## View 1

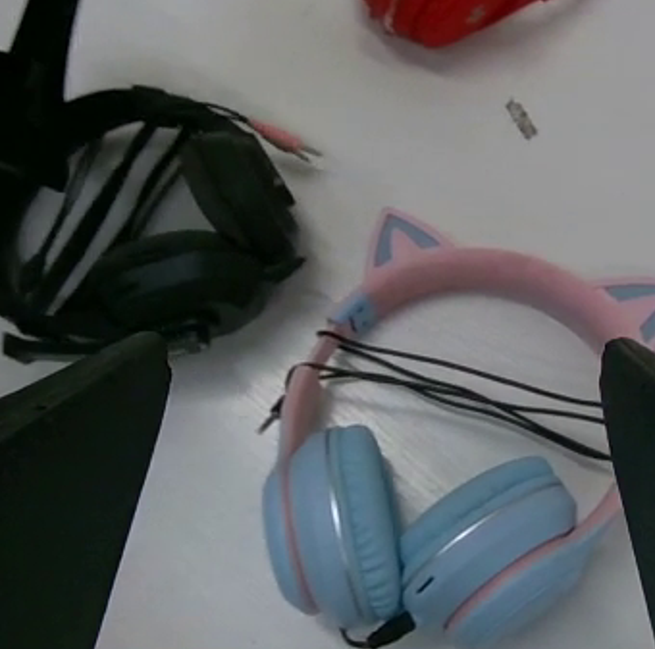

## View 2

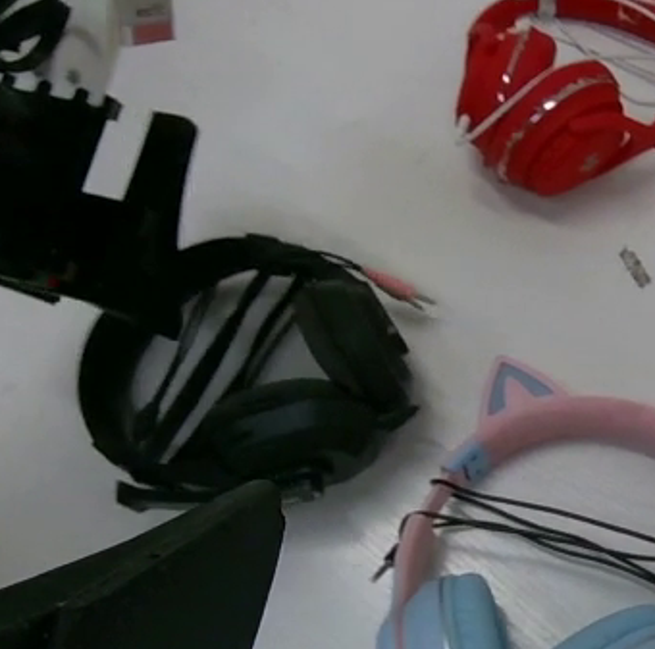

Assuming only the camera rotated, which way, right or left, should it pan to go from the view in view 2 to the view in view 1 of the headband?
right
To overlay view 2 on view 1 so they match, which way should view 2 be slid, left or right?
left
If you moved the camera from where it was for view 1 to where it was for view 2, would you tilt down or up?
up
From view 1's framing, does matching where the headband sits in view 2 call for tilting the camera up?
yes
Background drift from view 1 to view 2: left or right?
right
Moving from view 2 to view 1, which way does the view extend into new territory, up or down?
down
